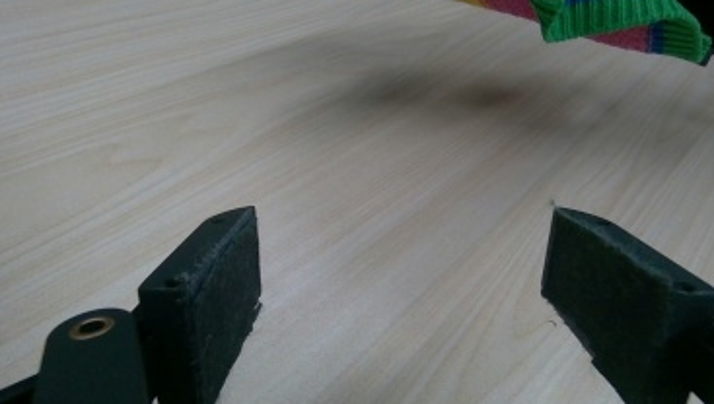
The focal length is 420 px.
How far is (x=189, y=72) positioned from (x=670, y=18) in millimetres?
261

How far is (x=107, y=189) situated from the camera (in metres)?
0.188

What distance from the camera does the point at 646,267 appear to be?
0.233ft

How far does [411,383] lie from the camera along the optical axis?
0.489 feet

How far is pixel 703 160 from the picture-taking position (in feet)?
0.878

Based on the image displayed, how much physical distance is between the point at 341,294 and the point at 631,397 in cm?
11.1

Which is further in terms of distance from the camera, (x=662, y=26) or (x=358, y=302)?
(x=662, y=26)

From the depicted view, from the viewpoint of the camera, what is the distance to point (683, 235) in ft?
0.716

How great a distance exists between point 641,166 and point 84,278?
0.297 m

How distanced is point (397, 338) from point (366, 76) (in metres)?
0.178

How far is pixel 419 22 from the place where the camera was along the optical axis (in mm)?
341

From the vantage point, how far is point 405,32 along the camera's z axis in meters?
0.326

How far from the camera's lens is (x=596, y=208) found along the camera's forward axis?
0.223 meters

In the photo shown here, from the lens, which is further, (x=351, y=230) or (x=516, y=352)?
(x=351, y=230)

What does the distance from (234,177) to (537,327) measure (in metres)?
0.150

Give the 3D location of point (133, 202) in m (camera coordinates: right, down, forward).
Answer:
(-0.097, 0.000, 0.185)

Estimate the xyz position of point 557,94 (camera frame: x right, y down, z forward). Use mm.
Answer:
(142, -77, 297)

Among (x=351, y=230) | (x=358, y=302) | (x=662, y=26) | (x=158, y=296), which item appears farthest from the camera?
(x=662, y=26)

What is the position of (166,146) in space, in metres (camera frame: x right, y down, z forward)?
(-0.094, -0.027, 0.210)

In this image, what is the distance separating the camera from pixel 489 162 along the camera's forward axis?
0.237 metres

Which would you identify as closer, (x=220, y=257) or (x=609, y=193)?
(x=220, y=257)

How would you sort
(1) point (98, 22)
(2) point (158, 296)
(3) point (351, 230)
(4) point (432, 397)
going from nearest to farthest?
(2) point (158, 296), (4) point (432, 397), (3) point (351, 230), (1) point (98, 22)

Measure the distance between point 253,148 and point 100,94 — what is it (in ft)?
0.299
